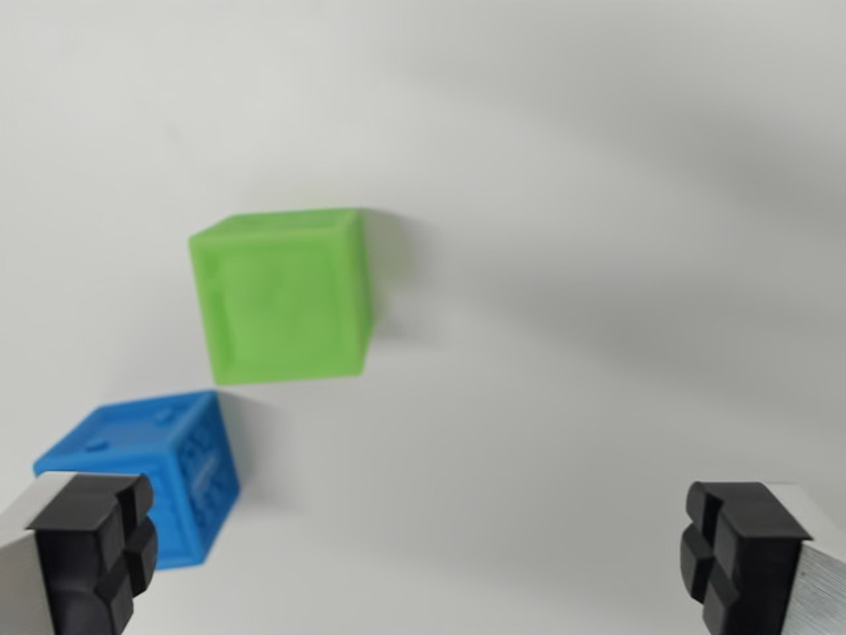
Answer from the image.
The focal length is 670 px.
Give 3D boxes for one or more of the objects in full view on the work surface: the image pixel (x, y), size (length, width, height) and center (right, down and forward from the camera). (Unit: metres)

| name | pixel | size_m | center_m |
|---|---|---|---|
| green cube block | [282, 295] | [0.056, 0.056, 0.051] | [-0.049, -0.012, 0.260] |
| blue cube block | [180, 442] | [0.055, 0.053, 0.050] | [-0.113, 0.066, 0.283] |

